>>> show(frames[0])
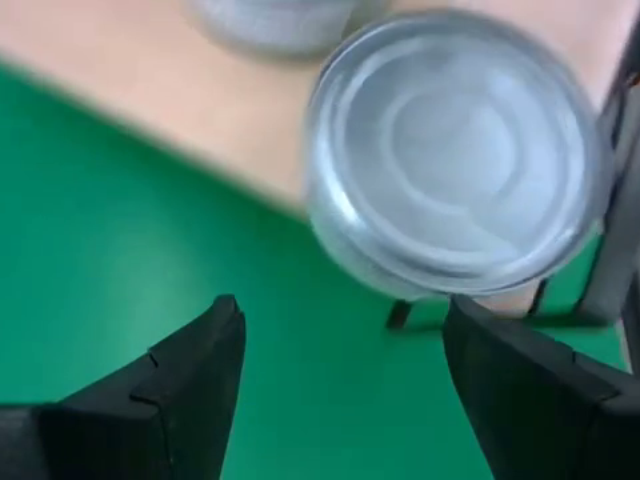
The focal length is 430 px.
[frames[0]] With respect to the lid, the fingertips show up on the left side of the frame.
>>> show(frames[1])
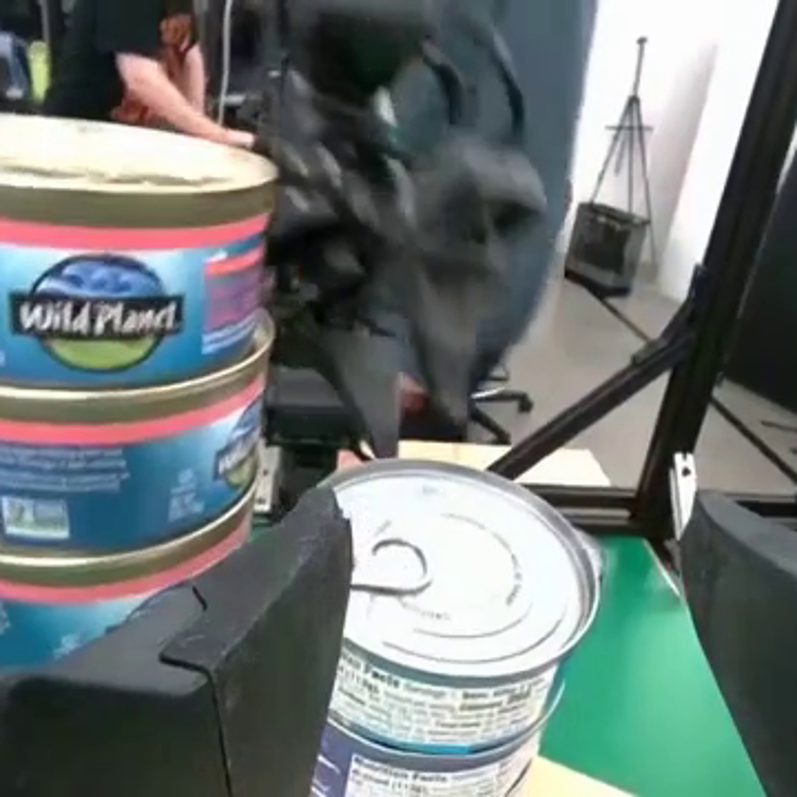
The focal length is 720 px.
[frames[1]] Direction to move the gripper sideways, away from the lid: right.
